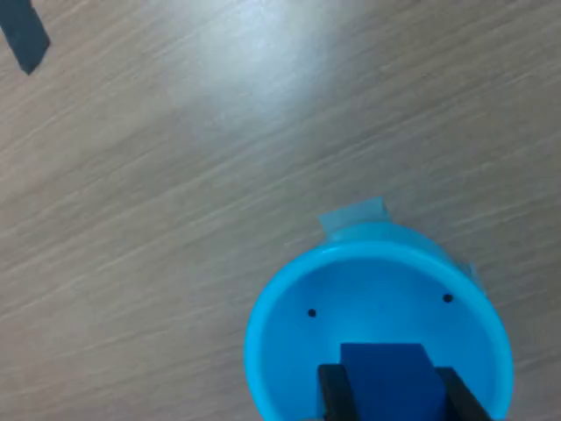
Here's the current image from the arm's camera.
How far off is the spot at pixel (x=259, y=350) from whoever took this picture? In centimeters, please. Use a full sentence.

The range from the camera to the spot at pixel (x=259, y=350) is 21.8 cm.

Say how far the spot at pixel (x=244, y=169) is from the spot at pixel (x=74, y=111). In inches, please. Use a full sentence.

The distance separating the spot at pixel (x=244, y=169) and the spot at pixel (x=74, y=111) is roughly 3.9 in.

